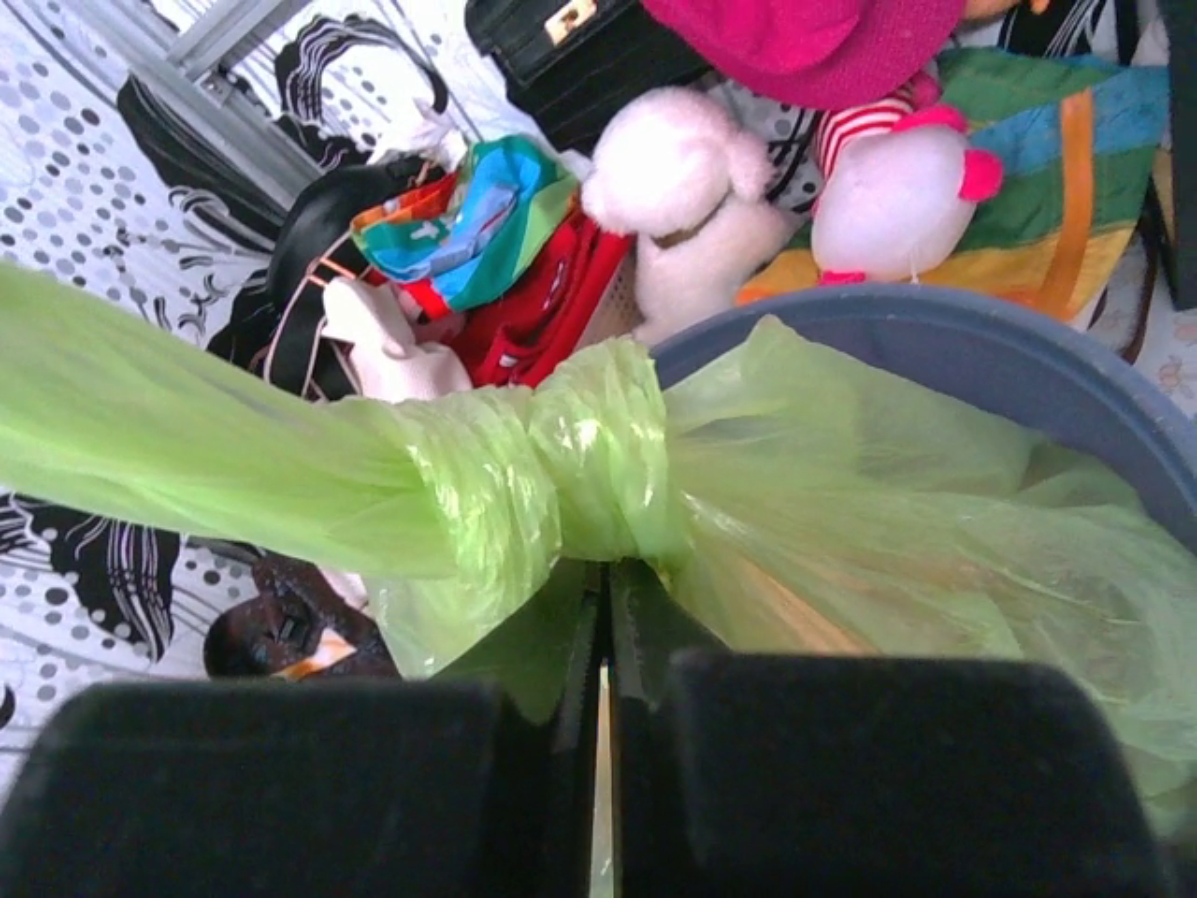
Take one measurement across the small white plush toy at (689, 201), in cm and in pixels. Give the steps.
Physical span ≈ 13.8 cm
Endpoints: (613, 233), (771, 169)
Span in pixels = √((771 - 613)² + (233 - 169)²) = 170 px
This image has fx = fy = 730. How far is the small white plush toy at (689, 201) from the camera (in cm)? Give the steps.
Depth = focal length · physical span / span in pixels = 730 · 13.8 / 170 = 59.3 cm
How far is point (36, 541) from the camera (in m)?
0.61
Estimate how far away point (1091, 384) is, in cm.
19.9
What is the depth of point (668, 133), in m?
0.54
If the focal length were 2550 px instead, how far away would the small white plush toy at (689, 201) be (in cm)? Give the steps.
Depth = focal length · physical span / span in pixels = 2550 · 13.8 / 170 = 207.0 cm
